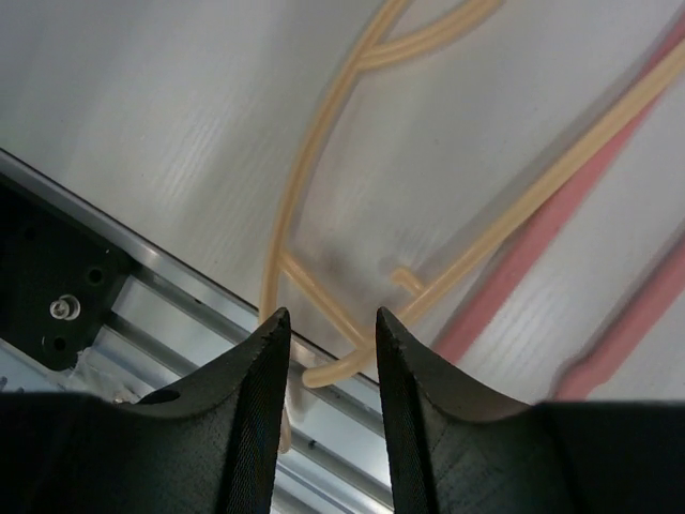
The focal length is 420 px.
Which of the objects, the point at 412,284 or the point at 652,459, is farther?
the point at 412,284

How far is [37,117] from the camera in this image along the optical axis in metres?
0.216

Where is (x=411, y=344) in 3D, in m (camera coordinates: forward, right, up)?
(0.110, 0.018, -0.022)

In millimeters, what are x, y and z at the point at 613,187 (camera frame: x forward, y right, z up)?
(191, 125, 33)

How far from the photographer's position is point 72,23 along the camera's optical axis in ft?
0.692

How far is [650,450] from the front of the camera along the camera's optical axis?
0.032m

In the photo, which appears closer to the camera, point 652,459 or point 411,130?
point 652,459

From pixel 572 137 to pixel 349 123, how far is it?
103 millimetres

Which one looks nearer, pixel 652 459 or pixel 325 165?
pixel 652 459

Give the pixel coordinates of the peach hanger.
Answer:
[535,202]

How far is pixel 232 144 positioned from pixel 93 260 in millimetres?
90

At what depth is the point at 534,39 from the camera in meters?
0.191

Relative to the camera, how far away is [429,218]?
20.0 centimetres

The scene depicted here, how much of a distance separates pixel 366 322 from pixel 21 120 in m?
0.208

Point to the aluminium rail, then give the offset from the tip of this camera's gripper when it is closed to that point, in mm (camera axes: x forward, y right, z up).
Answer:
(162, 290), offset (66, -89, 5)

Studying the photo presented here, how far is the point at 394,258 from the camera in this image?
20.3 cm

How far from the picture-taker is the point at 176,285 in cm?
21.4

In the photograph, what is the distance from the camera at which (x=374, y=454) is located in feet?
0.685

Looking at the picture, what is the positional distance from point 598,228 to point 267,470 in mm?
177
